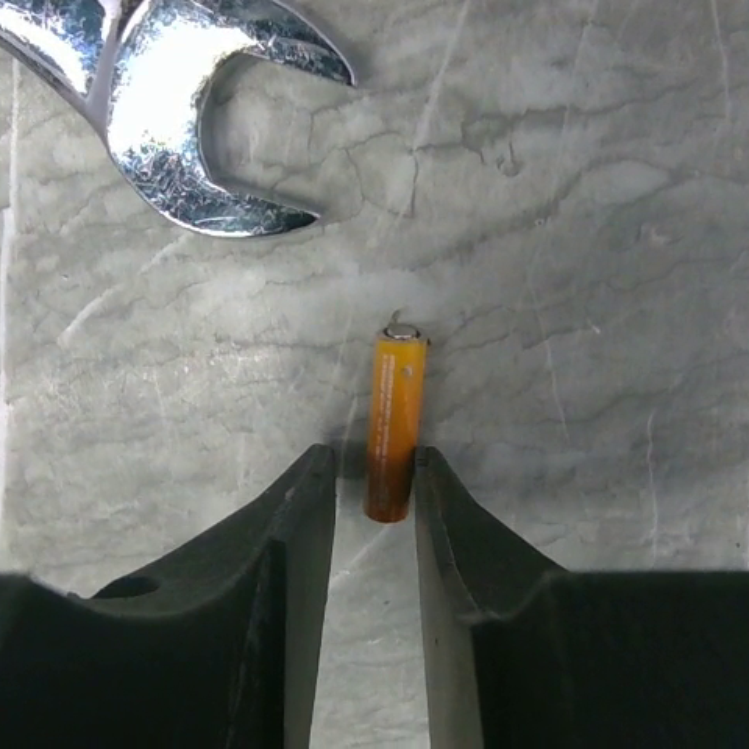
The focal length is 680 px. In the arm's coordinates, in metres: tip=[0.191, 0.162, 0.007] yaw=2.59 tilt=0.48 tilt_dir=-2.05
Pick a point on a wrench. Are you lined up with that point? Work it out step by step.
Wrench: at (130, 55)
Going straight down, the gripper lands at: (371, 456)
Gap right in the picture: about -0.039 m
Gap up in the picture: about 0.081 m
Picture right, in the arm's axes = (cos(yaw), sin(yaw)) = (cos(2.59), sin(2.59)) = (-0.852, 0.524)
Picture up, in the arm's axes = (-sin(yaw), cos(yaw)) = (-0.524, -0.852)
Move = gap right * picture right + gap up * picture up = -0.039 * (-0.852, 0.524) + 0.081 * (-0.524, -0.852) = (-0.009, -0.089) m
Goal = tip + move = (0.191, 0.162) + (-0.009, -0.089) = (0.182, 0.073) m
Length of the move = sqrt((-0.009)^2 + (-0.089)^2) = 0.089 m
Lined up (within 0.02 m)? 0.089 >= 0.02, so no
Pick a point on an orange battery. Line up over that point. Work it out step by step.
Orange battery: at (401, 344)
Going straight down, the gripper lands at: (371, 456)
Gap right in the picture: about 0.007 m
Gap up in the picture: about 0.028 m
Picture right, in the arm's axes = (cos(yaw), sin(yaw)) = (cos(2.59), sin(2.59)) = (-0.852, 0.524)
Picture up, in the arm's axes = (-sin(yaw), cos(yaw)) = (-0.524, -0.852)
Move = gap right * picture right + gap up * picture up = 0.007 * (-0.852, 0.524) + 0.028 * (-0.524, -0.852) = (-0.021, -0.020) m
Goal = tip + move = (0.191, 0.162) + (-0.021, -0.020) = (0.170, 0.142) m
Length of the move = sqrt((-0.021)^2 + (-0.020)^2) = 0.029 m
Lined up before moving (within 0.02 m)? 0.029 >= 0.02, so no
